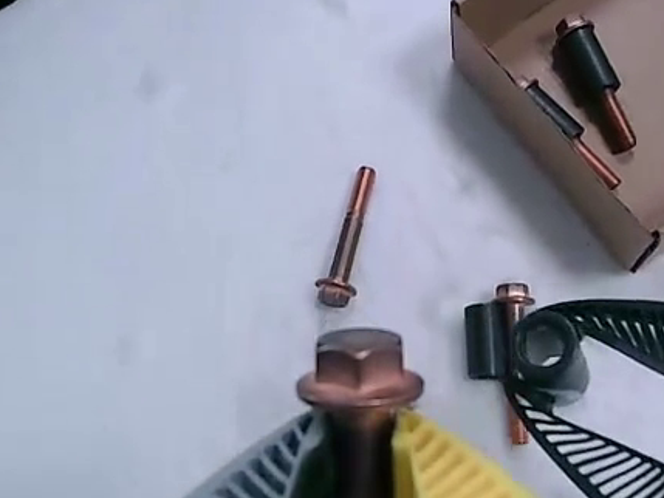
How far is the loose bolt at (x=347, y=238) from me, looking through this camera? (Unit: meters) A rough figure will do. 0.35 m.
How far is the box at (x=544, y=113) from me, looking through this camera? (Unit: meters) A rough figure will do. 0.31 m.
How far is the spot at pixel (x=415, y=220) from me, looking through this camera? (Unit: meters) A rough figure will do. 0.35 m.
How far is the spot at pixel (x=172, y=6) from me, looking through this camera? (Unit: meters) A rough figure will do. 0.42 m.
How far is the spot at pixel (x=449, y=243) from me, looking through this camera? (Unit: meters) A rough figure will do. 0.35 m.
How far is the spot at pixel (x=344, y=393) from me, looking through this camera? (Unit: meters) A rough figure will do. 0.12 m.
